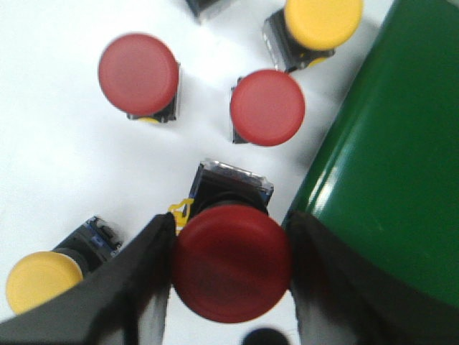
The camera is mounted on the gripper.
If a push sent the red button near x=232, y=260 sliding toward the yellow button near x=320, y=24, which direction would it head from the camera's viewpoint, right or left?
right
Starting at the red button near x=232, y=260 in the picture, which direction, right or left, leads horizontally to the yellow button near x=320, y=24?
right
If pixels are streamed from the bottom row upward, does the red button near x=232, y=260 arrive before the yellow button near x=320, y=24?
yes
